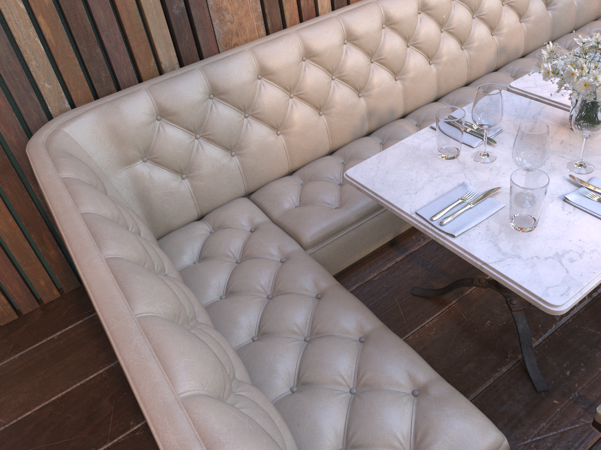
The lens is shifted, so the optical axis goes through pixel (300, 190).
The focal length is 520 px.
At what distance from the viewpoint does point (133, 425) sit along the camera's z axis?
184 centimetres

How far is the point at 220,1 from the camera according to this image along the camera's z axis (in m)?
2.25

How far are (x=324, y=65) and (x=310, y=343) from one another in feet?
4.27

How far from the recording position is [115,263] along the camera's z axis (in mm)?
1247

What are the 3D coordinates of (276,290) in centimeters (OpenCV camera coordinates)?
(-9, 36, 187)

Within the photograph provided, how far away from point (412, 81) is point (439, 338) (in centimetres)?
132

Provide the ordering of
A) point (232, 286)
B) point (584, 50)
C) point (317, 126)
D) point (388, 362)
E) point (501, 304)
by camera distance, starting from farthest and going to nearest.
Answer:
point (317, 126) > point (501, 304) > point (232, 286) > point (584, 50) > point (388, 362)

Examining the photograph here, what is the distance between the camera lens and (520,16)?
118 inches

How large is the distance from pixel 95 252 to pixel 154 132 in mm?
893

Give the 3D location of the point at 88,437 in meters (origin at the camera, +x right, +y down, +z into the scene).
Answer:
(-0.75, 0.87, 1.83)

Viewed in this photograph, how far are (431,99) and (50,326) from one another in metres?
2.16

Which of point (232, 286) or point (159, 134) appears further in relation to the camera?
point (159, 134)

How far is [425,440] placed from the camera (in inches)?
53.0

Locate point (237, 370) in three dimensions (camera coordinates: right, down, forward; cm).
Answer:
(-17, 49, 141)

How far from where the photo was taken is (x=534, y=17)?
9.86 ft

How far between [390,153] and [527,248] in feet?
1.94

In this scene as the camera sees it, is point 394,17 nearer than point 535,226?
No

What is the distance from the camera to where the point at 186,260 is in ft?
6.79

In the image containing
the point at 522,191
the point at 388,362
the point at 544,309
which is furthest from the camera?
the point at 388,362

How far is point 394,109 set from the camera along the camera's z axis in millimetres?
2647

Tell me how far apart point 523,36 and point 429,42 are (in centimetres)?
73

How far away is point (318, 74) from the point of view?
2.38 metres

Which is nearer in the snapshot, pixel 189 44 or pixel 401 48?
pixel 189 44
